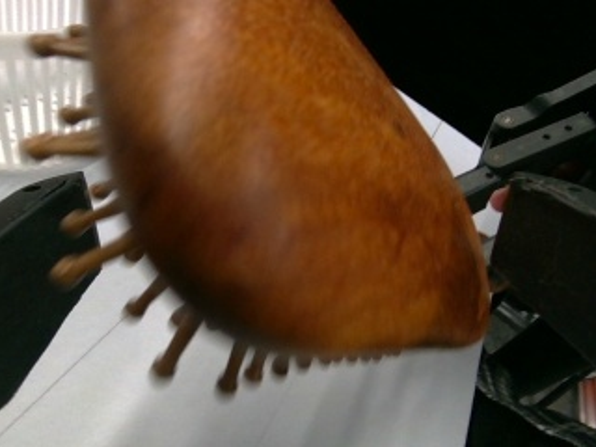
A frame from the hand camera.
the point at (541, 246) z-depth	80 millimeters.
the point at (81, 360) z-depth	183 millimeters.
the point at (127, 267) z-depth	219 millimeters.
the point at (27, 259) z-depth	65 millimeters.
the point at (159, 425) z-depth	183 millimeters.
the point at (468, 164) z-depth	480 millimeters.
est. distance the point at (159, 425) to the point at (27, 259)	148 millimeters.
distance camera to the point at (516, 401)	288 millimeters.
